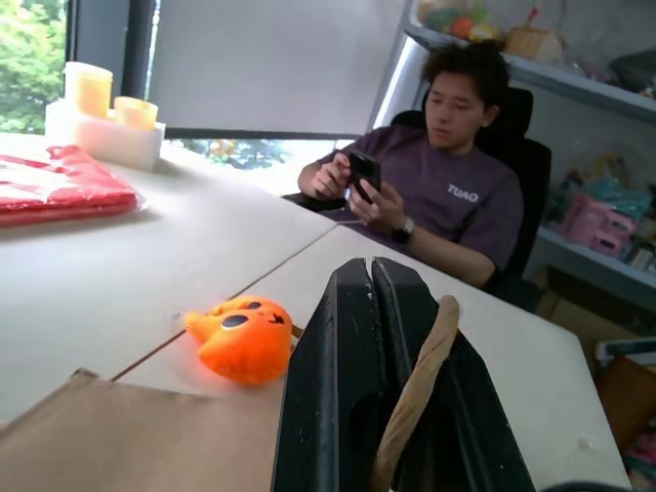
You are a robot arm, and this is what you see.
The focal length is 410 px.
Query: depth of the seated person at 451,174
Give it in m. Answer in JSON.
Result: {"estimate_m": 1.065}
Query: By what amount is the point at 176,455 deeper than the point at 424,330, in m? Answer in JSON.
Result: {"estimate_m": 0.165}
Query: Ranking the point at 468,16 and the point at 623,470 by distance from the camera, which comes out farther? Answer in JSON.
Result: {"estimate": "point at 468,16"}
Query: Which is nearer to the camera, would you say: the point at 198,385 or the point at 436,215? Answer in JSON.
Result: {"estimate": "point at 198,385"}
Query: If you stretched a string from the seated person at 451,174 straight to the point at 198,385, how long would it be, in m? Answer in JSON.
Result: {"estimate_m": 0.931}
